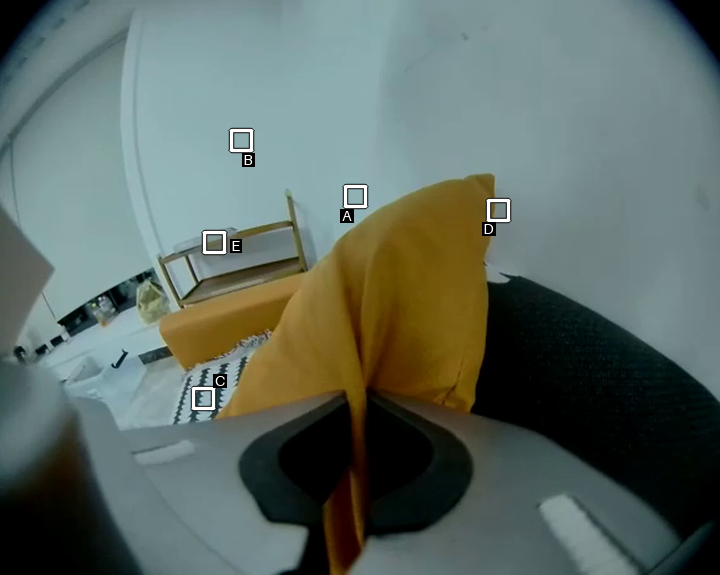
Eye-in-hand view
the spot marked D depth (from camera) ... 18.1 centimetres.
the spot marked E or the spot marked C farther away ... The spot marked E.
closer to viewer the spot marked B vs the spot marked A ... The spot marked A.
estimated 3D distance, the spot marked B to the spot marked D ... 118.7 centimetres.
